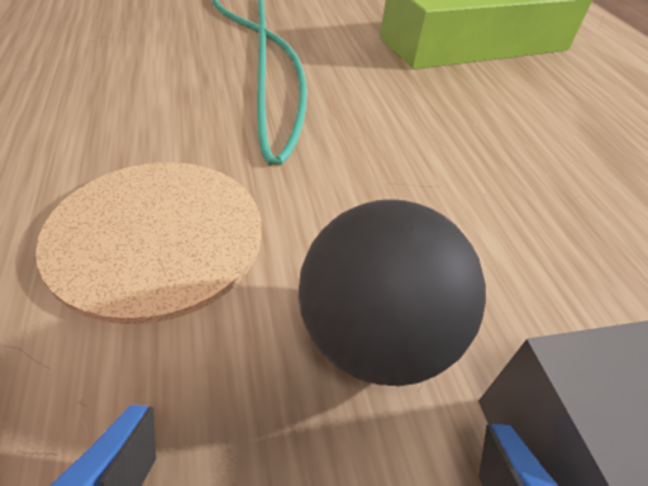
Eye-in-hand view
Does the block at (479, 29) lie farther from the camera than the surface at (558, 310)? -> yes
Does the cube at (579, 404) lie farther from the camera than the coaster at (149, 243)? -> no
Does the surface at (432, 123) lie farther from the camera than the ball at (391, 292)? -> yes
